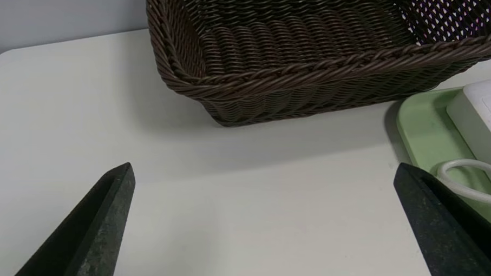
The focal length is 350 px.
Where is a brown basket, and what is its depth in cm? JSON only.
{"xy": [276, 55], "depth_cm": 37.5}
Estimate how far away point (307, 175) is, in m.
0.321
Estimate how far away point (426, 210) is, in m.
0.099
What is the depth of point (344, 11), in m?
0.399
